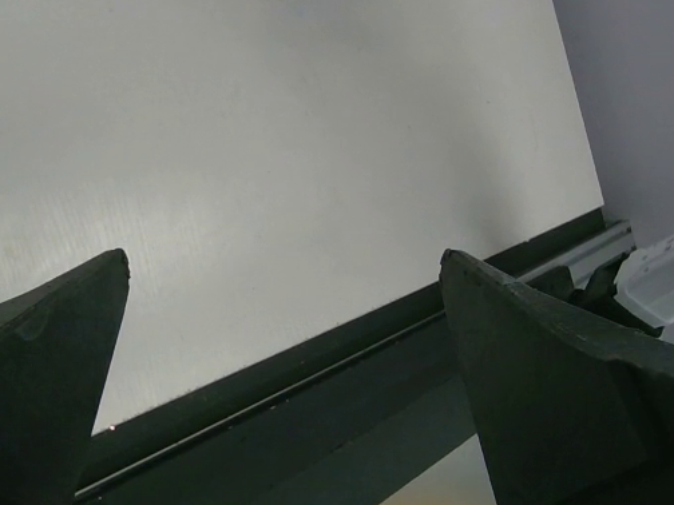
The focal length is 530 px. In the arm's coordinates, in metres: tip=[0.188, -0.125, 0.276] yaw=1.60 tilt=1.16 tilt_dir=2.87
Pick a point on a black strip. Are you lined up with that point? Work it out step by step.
Black strip: pixel (189, 414)
Spot straight below the gripper: (75, 280)
Gap right in the image ≈ 0.091 m
Gap up in the image ≈ -0.101 m
Image right, in the arm's axes = (cos(yaw), sin(yaw)) = (cos(1.60), sin(1.60)) = (-0.029, 1.000)
Image up, in the arm's axes = (-sin(yaw), cos(yaw)) = (-1.000, -0.029)
Move = gap right × image right + gap up × image up = 0.091 × (-0.029, 1.000) + (-0.101) × (-1.000, -0.029) = (0.098, 0.094) m
New position = tip + move = (0.188, -0.125) + (0.098, 0.094) = (0.286, -0.031) m
Length of the move = √(0.098² + 0.094²) = 0.136 m
Lined up (within 0.02 m)? 0.136 ≥ 0.02, so no
